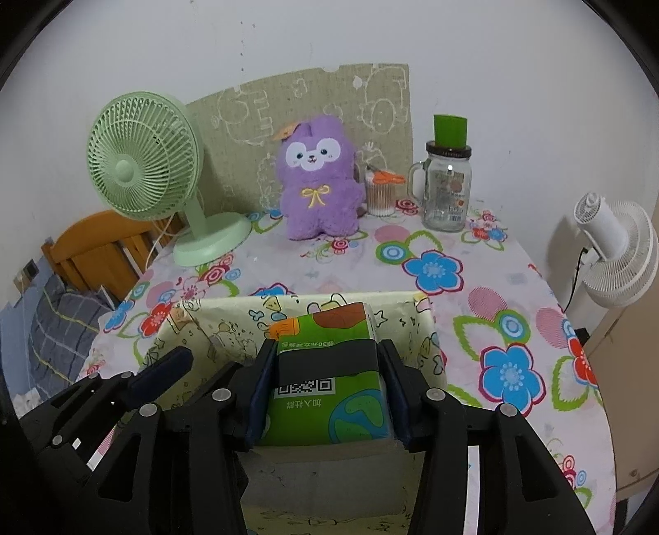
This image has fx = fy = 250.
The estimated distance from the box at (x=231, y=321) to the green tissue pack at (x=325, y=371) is 5 inches.
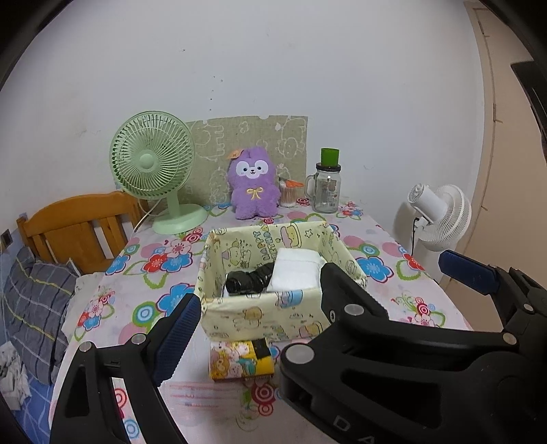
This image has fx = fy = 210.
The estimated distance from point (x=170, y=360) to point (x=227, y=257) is 11 inches.
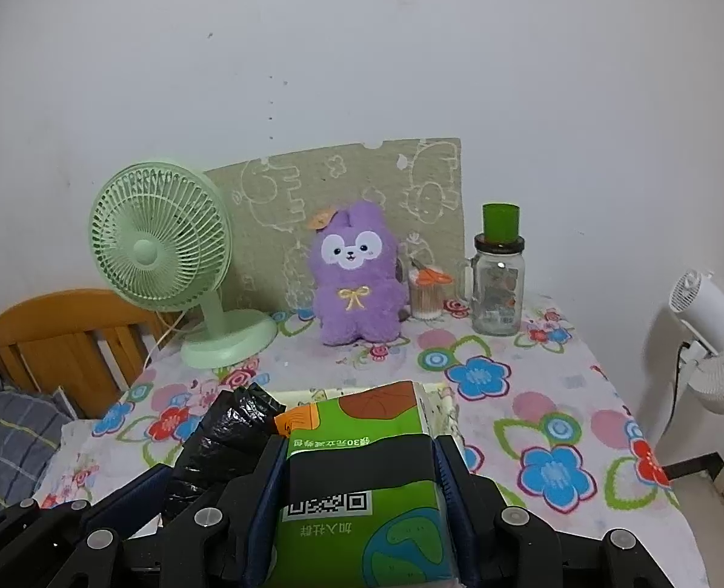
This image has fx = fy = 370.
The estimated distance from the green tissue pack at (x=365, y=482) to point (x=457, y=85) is 23 inches.
